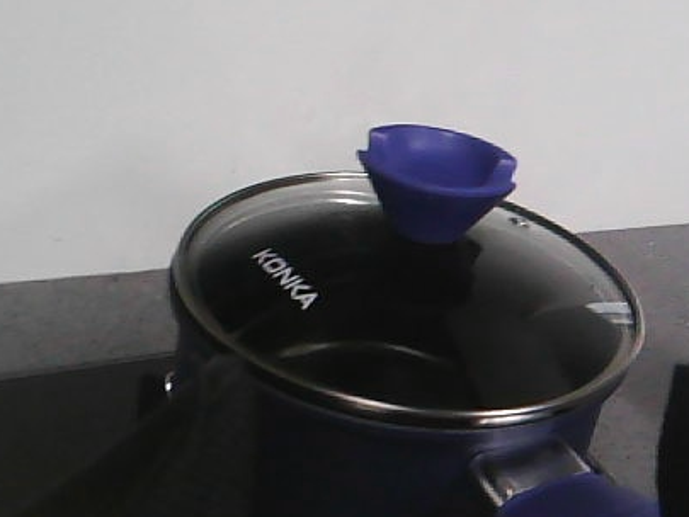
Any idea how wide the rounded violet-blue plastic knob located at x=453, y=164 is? about 4.5 cm
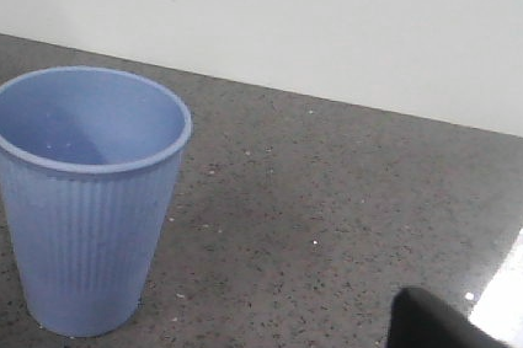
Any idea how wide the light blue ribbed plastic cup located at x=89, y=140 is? about 6.7 cm
